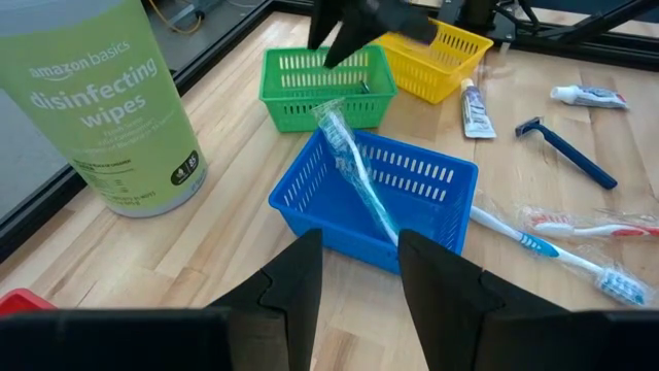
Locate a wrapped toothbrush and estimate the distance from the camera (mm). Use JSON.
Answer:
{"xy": [354, 176], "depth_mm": 300}

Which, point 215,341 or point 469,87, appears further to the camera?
point 469,87

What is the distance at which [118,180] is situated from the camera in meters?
0.281

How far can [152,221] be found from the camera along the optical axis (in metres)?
0.324

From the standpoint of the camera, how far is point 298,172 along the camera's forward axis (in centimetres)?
29.9

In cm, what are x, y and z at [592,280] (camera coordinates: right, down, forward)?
(22.6, 8.0, 28.6)

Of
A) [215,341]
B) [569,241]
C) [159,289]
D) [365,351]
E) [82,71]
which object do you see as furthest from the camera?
[569,241]

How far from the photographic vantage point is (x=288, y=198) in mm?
292

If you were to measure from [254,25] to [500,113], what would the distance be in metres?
0.431

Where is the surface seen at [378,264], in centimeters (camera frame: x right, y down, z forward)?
(3.9, 6.5, 28.4)

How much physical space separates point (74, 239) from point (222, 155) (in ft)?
0.533

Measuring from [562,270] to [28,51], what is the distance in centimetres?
42.3

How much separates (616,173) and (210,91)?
51.0 cm

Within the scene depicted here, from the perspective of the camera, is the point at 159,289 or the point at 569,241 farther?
the point at 569,241

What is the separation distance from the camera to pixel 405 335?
25.7cm

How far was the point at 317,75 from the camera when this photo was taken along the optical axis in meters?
0.450

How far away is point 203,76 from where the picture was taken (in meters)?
0.488

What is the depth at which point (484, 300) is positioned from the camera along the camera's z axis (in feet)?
0.200
